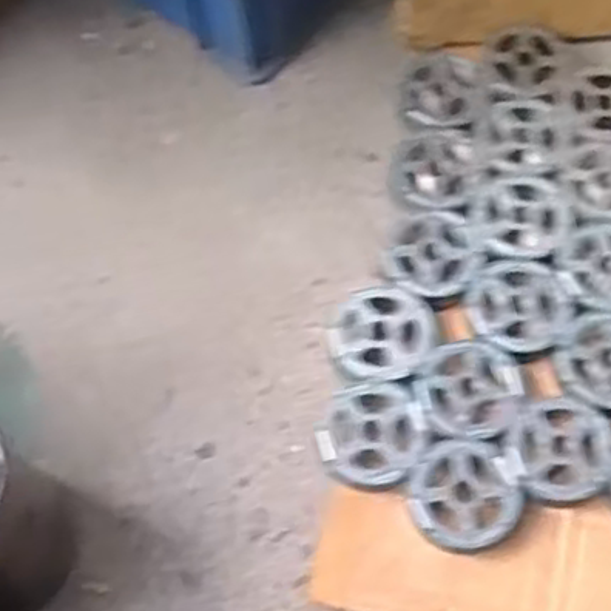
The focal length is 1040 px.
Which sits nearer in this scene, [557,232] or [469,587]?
[469,587]

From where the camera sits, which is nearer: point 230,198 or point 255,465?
point 255,465

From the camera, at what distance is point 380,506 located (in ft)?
2.49

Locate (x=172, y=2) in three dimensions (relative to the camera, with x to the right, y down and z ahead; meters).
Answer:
(-0.114, -0.262, 0.915)

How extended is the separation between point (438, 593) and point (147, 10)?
0.60 metres

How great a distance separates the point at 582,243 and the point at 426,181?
13.8cm

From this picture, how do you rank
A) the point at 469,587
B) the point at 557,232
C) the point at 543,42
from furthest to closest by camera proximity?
the point at 543,42 → the point at 557,232 → the point at 469,587

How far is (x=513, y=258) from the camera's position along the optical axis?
810mm

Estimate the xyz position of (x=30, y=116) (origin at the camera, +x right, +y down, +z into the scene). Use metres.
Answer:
(-0.245, -0.168, 0.954)

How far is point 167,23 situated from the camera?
97.4 centimetres

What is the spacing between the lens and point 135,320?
855 millimetres

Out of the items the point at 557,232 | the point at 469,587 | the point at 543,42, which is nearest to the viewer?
the point at 469,587

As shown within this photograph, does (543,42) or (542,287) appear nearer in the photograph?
(542,287)

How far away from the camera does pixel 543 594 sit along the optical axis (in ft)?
2.38

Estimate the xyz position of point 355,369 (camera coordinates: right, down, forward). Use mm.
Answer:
(38, 48, 770)

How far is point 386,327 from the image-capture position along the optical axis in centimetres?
78.6

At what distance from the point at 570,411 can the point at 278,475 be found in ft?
0.74

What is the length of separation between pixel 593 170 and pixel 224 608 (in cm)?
45.2

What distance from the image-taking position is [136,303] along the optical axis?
86.3 cm

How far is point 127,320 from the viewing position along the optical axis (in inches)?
33.68

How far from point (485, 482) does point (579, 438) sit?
0.08 metres

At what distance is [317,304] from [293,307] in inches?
0.76

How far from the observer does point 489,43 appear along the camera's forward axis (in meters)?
0.91
